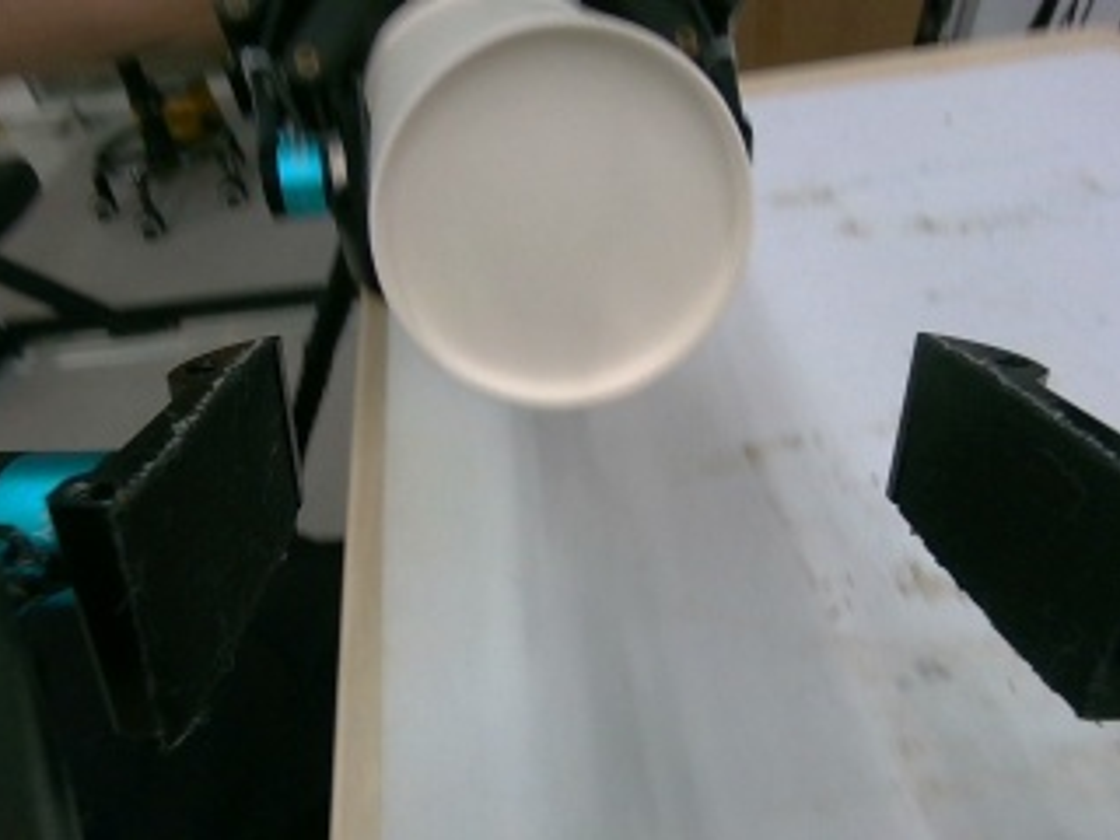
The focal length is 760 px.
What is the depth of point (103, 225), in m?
2.06
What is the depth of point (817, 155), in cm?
45.8
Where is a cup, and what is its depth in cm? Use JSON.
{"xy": [565, 180], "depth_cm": 11.3}
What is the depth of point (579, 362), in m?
0.13
